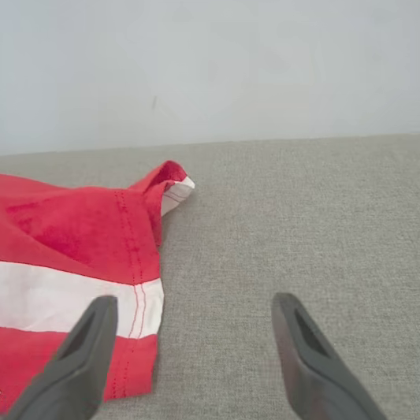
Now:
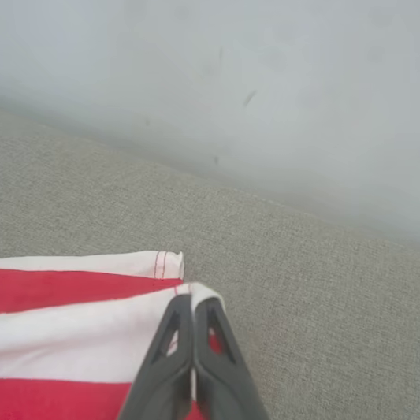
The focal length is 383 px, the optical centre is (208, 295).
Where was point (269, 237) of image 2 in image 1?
[193, 144]
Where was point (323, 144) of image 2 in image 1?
[215, 111]
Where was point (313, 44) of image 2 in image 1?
[182, 43]
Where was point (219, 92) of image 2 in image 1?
[132, 100]
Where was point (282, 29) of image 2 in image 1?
[160, 40]
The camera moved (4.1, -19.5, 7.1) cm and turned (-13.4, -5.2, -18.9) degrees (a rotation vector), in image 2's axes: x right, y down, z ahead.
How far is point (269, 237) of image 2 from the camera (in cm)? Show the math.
Match in image 1: (193, 144)
Lens distortion: small
Corrected for the turn = (193, 144) rotated by (13.4, 5.2, 18.9) degrees = (301, 38)
Shift in y = 38 - 237 = -199 px
Pixels from centre = 38 - 295 = -257 px
Depth = (focal length * move down - pixels from centre * move ahead) / shift = (383 * (-19.5) - (-257) * 7.1) / (-199) = (-7468.5 - (-1824.7)) / (-199) = -5643.8 / (-199) = 28.4 cm
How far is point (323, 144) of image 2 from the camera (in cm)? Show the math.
Match in image 1: (215, 111)
Lens distortion: small
Corrected for the turn = (215, 111) rotated by (13.4, 5.2, 18.9) degrees = (339, 4)
Shift in y = 4 - 144 = -140 px
Pixels from centre = 4 - 295 = -291 px
Depth = (focal length * move down - pixels from centre * move ahead) / shift = (383 * (-19.5) - (-291) * 7.1) / (-140) = (-7468.5 - (-2066.1)) / (-140) = -5402.4 / (-140) = 38.6 cm
